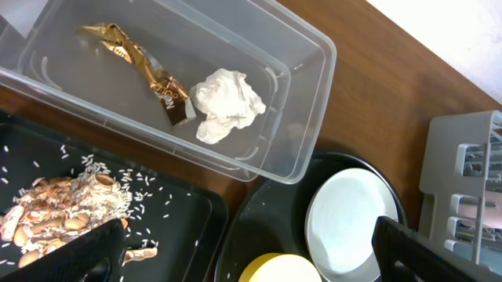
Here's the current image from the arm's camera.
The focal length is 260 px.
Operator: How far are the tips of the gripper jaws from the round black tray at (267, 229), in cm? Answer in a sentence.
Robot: The gap between the jaw tips and the round black tray at (267, 229) is about 28.8 centimetres.
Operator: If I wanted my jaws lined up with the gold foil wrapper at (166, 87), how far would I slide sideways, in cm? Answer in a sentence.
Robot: The sideways correction needed to align the end effector with the gold foil wrapper at (166, 87) is 9.9 centimetres left.
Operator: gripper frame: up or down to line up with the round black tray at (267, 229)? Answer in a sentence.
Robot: In the end effector's frame, pointing straight at the round black tray at (267, 229) requires the gripper to move down.
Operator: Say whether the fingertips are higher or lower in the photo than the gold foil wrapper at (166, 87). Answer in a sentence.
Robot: In the photo, the fingertips appear lower than the gold foil wrapper at (166, 87).
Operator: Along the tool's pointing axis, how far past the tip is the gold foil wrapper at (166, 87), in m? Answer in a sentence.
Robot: Moving straight along its axis, the tool tip reaches the level of the gold foil wrapper at (166, 87) after 0.223 metres.
